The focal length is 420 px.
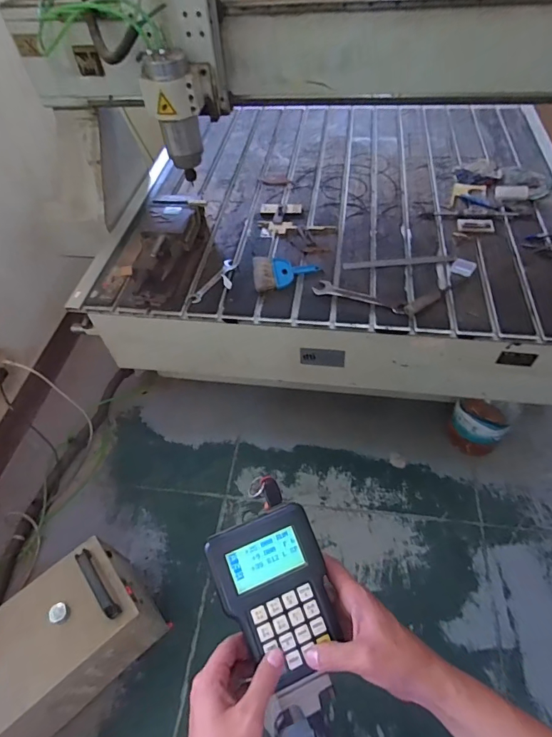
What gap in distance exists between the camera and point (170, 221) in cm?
121.5

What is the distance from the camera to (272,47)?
110.4 cm

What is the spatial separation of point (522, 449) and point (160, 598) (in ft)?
4.734

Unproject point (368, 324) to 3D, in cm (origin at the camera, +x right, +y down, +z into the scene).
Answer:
(23.5, -11.1, 107.5)

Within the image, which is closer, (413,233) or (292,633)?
(292,633)

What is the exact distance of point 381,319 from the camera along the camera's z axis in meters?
1.070

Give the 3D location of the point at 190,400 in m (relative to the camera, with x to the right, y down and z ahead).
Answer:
(-0.366, 0.137, 1.819)

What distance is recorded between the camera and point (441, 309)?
108.9cm

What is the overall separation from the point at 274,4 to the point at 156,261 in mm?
687

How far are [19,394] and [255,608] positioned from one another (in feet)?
5.290

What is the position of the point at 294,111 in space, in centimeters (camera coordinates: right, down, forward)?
(7.9, -111.1, 183.2)

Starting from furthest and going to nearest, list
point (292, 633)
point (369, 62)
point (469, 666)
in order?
1. point (469, 666)
2. point (369, 62)
3. point (292, 633)

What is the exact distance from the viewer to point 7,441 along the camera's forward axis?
5.484 ft

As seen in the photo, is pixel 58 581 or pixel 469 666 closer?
pixel 58 581

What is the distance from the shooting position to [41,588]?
110.9 centimetres

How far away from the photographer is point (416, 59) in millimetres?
1081

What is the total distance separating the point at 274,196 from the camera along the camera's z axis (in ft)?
4.789

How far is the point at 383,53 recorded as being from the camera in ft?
3.494

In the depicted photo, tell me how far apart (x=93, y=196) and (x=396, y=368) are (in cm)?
109.4

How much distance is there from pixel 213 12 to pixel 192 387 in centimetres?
127.0

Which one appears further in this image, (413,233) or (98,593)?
(413,233)

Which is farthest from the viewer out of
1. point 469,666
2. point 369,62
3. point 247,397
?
point 247,397

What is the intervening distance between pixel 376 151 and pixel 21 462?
1.846m
